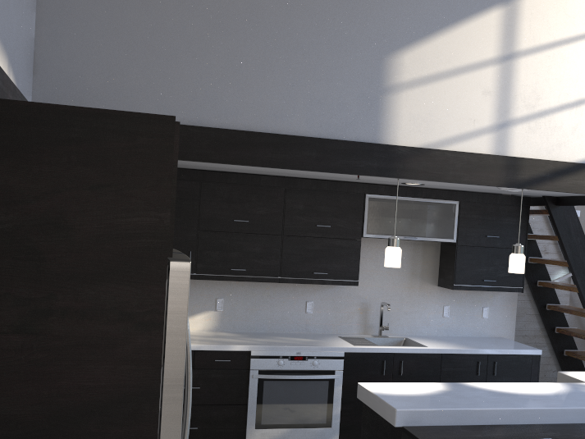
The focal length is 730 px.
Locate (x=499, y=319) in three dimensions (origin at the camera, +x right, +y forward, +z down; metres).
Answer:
(2.05, 7.09, 0.99)

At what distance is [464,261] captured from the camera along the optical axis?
21.8 ft

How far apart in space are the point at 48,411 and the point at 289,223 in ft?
14.0

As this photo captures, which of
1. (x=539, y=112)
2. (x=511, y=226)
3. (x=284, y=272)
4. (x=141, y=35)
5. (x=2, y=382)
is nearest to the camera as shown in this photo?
(x=2, y=382)

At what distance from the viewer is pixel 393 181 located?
237 inches

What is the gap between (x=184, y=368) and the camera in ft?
7.08

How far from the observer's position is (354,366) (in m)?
6.04

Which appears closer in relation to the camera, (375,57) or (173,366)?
(173,366)

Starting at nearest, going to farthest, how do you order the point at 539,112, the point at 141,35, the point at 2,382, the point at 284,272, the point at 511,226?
1. the point at 2,382
2. the point at 141,35
3. the point at 539,112
4. the point at 284,272
5. the point at 511,226

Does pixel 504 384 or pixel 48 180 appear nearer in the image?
pixel 48 180

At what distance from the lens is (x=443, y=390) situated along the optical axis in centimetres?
424

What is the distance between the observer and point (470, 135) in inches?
175

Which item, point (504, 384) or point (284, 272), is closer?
point (504, 384)

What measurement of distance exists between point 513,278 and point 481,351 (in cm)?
86

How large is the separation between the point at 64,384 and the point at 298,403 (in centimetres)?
403

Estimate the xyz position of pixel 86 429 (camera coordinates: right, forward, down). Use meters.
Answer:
(-0.59, 2.08, 0.60)

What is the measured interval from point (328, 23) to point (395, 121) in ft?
2.24

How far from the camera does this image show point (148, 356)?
212cm

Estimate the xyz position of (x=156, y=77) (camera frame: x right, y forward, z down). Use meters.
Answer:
(-0.74, 4.01, -0.77)

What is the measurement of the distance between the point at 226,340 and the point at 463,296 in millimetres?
2442

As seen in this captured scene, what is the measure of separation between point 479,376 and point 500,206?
1.58 meters

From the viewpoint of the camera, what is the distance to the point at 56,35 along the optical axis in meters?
3.89

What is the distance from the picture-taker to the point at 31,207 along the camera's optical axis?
2.04 meters
